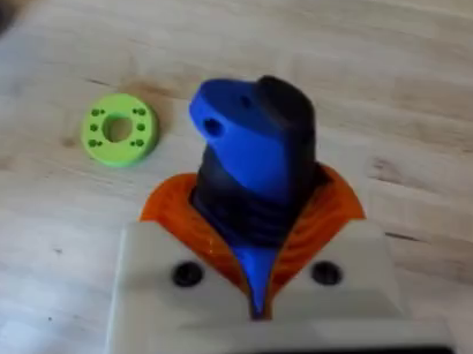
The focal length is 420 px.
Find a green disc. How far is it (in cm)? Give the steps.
Position in the image: (120, 107)
Endpoints: (93, 157), (146, 104)
Apparent size = sqrt((146 - 93)^2 + (157 - 104)^2) = 75 px
Actual size ≈ 9.1 cm
Distance from the camera = focal length * actual size / apparent size = 420 * 9.1 / 75 = 51.0 cm
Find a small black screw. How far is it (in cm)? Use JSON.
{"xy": [189, 271], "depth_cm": 13.9}
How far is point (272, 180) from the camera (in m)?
0.16
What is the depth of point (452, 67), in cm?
55.7
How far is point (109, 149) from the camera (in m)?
0.52
